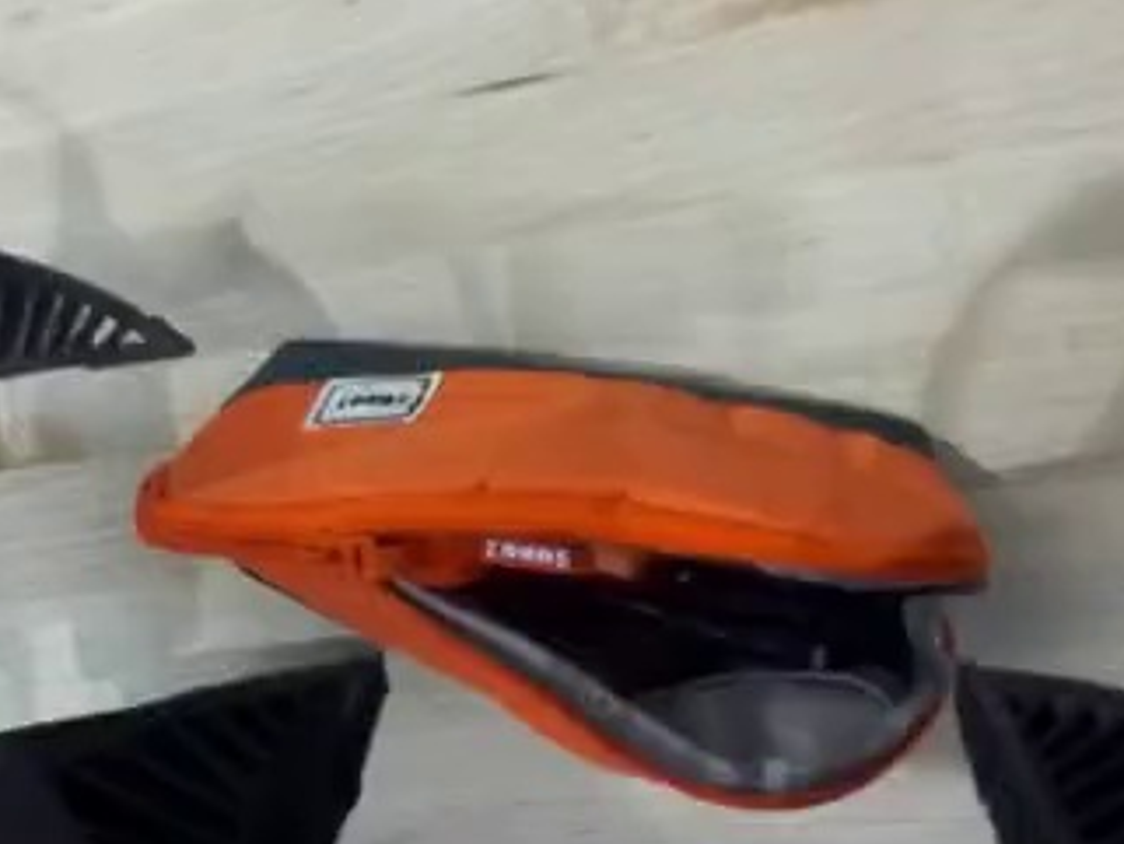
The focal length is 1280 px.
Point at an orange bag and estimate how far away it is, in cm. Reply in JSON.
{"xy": [684, 485], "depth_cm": 29.1}
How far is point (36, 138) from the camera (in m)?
0.427
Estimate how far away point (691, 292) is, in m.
0.373
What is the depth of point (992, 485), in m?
0.357
